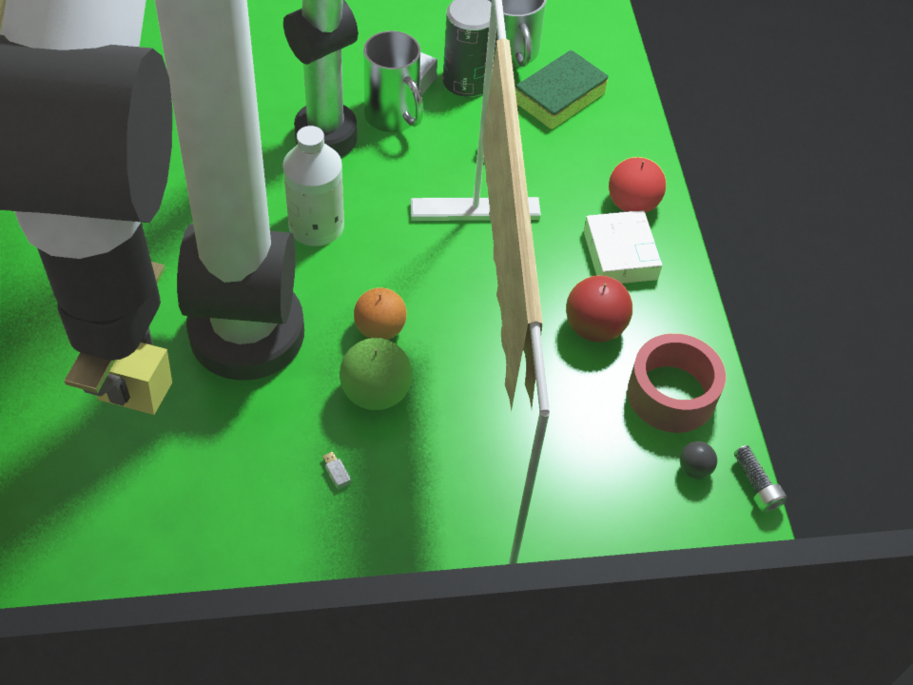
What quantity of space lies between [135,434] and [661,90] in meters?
1.611

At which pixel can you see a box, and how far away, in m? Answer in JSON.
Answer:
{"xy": [622, 246], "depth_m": 1.436}

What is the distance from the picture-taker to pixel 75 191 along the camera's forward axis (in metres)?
0.654

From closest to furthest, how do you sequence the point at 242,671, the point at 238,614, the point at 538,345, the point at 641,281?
the point at 238,614 < the point at 242,671 < the point at 538,345 < the point at 641,281

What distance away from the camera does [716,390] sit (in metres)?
1.299

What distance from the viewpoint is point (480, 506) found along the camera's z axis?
1.257 metres

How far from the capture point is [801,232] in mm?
2333

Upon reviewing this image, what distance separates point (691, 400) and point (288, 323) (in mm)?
451

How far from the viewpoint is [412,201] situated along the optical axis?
4.867ft

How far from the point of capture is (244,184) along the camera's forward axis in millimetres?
1131

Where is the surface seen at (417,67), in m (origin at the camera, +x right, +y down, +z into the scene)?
(-0.049, -0.345, 1.501)

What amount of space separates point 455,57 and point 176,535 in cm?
71.8

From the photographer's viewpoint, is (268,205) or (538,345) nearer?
(538,345)

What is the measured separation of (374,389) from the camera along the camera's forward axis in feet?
4.156

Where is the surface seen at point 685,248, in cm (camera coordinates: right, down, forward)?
(28.2, -11.5, 147.7)

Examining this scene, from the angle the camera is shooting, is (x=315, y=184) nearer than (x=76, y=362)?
No

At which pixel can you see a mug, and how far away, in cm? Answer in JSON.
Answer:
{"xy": [392, 86], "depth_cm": 150.1}

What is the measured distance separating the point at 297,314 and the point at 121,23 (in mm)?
683

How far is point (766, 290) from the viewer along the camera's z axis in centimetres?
224.4
